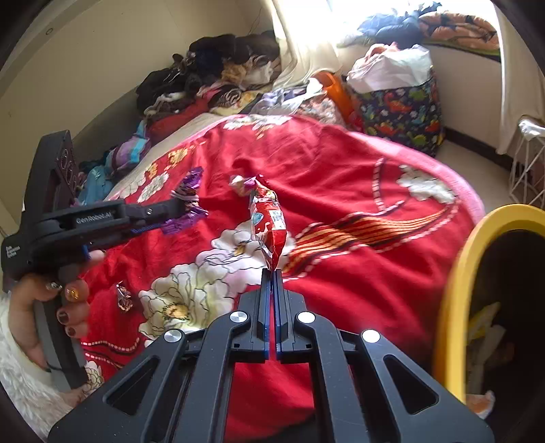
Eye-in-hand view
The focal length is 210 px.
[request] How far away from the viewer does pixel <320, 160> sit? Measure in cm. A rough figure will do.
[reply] Around 27 cm
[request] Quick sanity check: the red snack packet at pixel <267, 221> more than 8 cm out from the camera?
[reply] Yes
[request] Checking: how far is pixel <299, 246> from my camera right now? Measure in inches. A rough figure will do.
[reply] Around 8 in
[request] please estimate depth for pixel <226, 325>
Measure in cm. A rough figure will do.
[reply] Around 7 cm
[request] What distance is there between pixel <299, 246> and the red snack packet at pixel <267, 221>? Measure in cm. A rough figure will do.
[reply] Around 8 cm
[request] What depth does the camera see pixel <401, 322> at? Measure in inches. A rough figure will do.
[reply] Around 5 in
